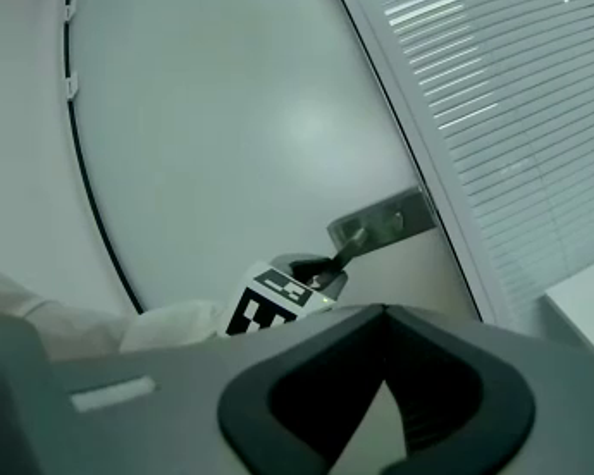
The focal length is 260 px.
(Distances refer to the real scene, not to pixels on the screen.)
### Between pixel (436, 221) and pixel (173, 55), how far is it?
66.3 cm

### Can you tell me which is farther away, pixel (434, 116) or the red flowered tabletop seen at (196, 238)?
no red flowered tabletop in view

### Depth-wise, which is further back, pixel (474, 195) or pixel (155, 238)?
pixel (155, 238)

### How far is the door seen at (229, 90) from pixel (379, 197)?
36.2 cm

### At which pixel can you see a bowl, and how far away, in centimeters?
no bowl in view

